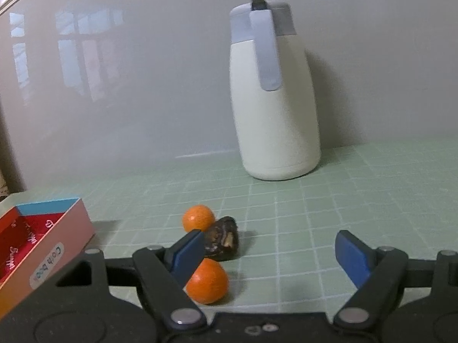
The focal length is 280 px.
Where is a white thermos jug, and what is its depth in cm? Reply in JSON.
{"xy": [268, 36], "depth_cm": 31.7}
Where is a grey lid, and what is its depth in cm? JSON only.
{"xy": [280, 10], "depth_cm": 35.6}
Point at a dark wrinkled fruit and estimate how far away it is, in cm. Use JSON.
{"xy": [221, 237], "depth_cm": 27.0}
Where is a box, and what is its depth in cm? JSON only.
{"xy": [34, 235], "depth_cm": 33.9}
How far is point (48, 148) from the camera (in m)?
0.562
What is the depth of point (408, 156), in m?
0.441
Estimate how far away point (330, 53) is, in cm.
47.8
